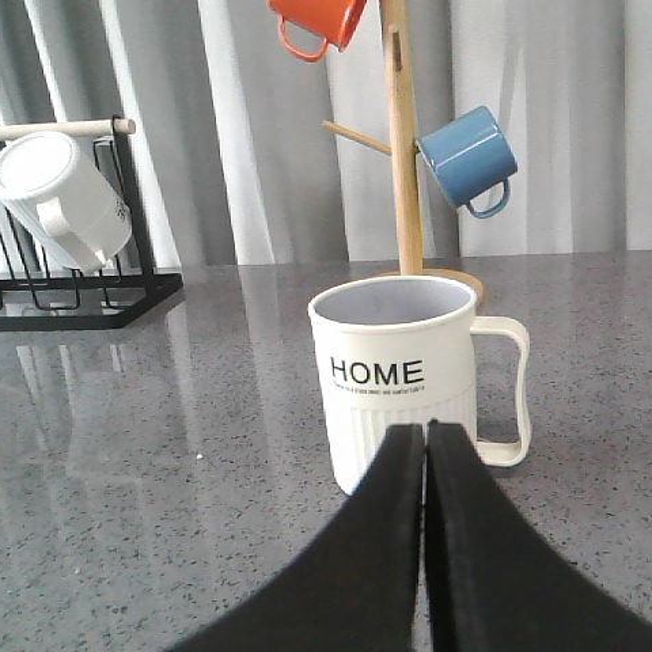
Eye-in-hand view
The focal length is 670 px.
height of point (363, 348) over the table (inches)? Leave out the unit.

3.3

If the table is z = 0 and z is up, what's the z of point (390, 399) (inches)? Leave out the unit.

2.3

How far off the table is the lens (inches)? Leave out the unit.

7.8

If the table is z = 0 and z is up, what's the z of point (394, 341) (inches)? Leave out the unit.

3.5

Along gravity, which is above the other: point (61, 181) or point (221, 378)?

point (61, 181)

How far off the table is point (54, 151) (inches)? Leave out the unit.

6.0

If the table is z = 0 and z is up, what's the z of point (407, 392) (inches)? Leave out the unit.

2.4

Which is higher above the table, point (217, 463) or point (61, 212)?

point (61, 212)

